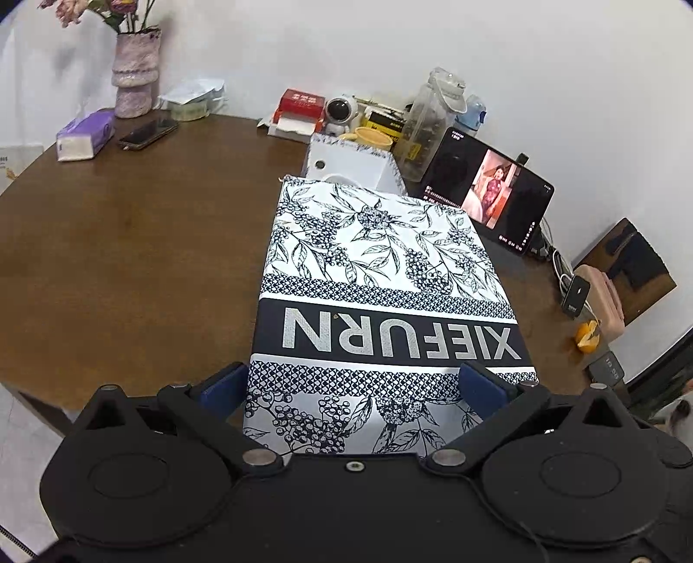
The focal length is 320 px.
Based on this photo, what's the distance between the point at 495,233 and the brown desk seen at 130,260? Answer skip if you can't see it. about 0.687 m
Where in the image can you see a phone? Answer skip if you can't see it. 147,132
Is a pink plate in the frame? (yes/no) no
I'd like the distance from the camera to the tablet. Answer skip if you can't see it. about 0.633 m
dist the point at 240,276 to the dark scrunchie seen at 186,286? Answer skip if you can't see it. skip
